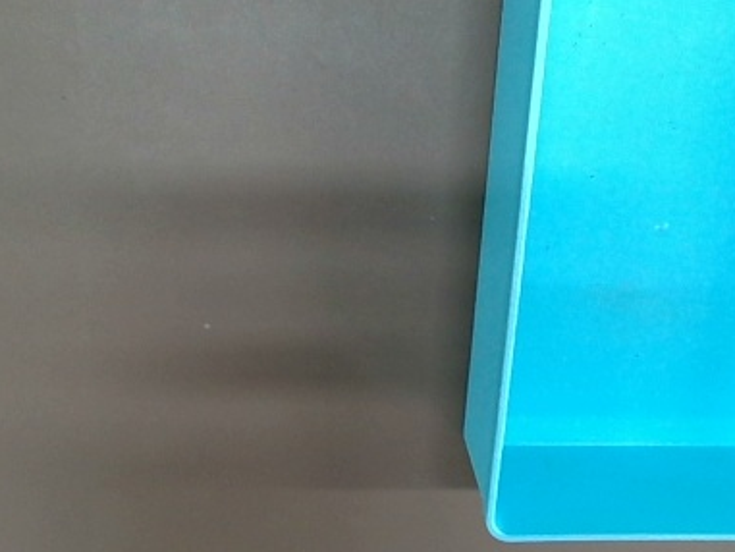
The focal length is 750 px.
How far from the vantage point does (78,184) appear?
1.465 feet

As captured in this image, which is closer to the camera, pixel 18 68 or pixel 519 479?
pixel 18 68

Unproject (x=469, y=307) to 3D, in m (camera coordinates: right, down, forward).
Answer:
(0.065, 0.021, 0.493)

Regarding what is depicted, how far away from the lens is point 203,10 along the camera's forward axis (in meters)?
0.43

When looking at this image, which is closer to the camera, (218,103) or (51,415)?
(218,103)

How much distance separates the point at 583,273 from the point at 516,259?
130mm

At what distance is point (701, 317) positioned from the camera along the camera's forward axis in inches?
20.10

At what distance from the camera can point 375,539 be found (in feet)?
1.72

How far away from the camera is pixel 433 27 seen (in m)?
0.45

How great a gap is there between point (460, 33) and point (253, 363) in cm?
23.8

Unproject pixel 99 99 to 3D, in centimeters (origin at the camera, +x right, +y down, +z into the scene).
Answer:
(-15.9, -10.5, 43.8)

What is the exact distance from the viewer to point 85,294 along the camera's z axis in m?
0.46

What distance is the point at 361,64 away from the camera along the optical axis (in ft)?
1.48

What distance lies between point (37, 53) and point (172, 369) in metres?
0.21

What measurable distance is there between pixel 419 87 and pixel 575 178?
0.11 metres

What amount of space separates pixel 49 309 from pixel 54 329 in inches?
0.52

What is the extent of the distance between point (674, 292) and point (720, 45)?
15.0 centimetres

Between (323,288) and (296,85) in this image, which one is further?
(323,288)

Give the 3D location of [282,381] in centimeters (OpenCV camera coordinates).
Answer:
(-5.7, 7.0, 48.9)

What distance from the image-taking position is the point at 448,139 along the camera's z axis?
468 millimetres

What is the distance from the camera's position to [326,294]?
48.0cm
